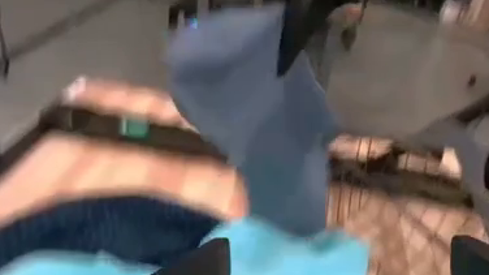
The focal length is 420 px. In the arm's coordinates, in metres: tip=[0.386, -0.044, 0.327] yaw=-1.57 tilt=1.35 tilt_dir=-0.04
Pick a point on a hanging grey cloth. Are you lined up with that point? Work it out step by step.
Hanging grey cloth: at (265, 128)
Where the gripper would land if lowered vertically: below the image
Offset right in the image: about -0.029 m
Offset up in the image: about 0.147 m
Image right, in the arm's axes = (cos(yaw), sin(yaw)) = (cos(-1.57), sin(-1.57)) = (0.001, -1.000)
Image up, in the arm's axes = (-sin(yaw), cos(yaw)) = (1.000, 0.001)
Move = offset right * image right + offset up * image up = -0.029 * (0.001, -1.000) + 0.147 * (1.000, 0.001) = (0.147, 0.029) m
Target = tip + move = (0.386, -0.044) + (0.147, 0.029) = (0.533, -0.015) m
Length of the move = sqrt(0.147^2 + 0.029^2) = 0.150 m
Lined up (within 0.02 m)? 0.150 >= 0.02, so no
